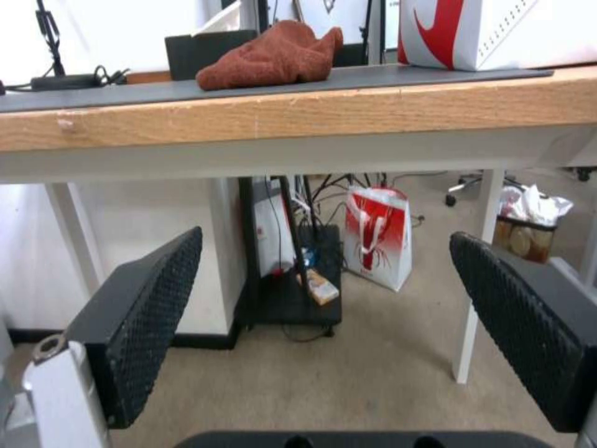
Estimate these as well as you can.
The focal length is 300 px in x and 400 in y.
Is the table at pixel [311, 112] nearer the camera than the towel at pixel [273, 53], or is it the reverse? the table
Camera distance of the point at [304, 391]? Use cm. 102.5 cm
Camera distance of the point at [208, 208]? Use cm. 99.1 cm
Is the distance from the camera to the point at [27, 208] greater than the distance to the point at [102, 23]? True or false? true
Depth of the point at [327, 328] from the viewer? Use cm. 122.9 cm
